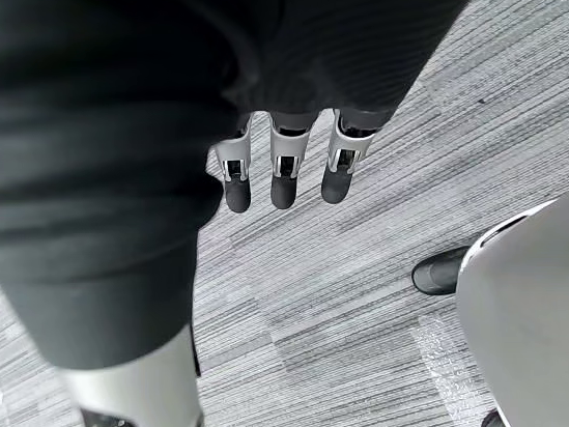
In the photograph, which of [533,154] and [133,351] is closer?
[133,351]

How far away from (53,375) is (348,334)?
901 millimetres

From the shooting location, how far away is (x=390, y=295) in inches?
22.25

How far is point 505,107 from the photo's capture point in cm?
51.6

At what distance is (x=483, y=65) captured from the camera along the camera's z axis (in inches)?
20.76

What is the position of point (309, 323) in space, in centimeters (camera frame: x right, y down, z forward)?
(4.8, 21.7, 61.0)

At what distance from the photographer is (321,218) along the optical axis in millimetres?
611

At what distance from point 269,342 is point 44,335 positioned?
2.052 ft

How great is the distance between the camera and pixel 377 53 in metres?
0.075

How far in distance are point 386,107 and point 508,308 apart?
151 mm

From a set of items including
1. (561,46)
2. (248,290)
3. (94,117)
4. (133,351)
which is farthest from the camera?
(248,290)

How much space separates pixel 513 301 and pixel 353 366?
462mm

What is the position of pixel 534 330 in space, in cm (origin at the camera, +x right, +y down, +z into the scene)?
(12.9, 6.1, 16.9)

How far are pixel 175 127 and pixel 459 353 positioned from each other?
2.014 ft

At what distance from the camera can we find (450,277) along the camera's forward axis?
0.522 m

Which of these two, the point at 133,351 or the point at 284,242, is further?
the point at 284,242

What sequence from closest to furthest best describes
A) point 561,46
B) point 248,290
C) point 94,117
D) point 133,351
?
point 94,117 → point 133,351 → point 561,46 → point 248,290

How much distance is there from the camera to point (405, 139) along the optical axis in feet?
1.856

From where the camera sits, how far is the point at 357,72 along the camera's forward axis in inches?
3.14

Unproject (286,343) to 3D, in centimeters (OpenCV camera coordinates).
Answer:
(0.4, 26.3, 62.3)

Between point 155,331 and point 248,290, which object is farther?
point 248,290

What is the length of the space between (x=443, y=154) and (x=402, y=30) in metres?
0.533

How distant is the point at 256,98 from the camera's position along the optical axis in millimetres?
79
